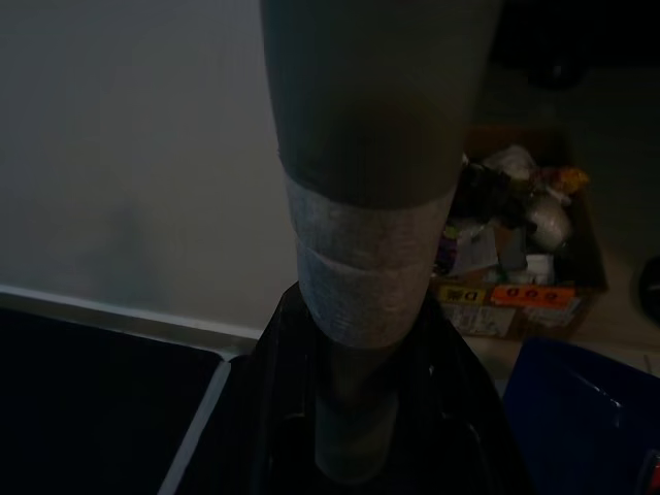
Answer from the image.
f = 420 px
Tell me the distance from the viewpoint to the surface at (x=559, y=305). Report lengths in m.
Roughly 0.759 m
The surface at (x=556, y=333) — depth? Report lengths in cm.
Roughly 83.2 cm
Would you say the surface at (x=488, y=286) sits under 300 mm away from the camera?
No
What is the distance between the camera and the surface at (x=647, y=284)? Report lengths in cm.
Roughly 87.5 cm
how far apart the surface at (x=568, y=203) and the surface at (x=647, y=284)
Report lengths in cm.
Roughly 25.0 cm
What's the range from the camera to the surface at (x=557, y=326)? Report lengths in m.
Roughly 0.813 m
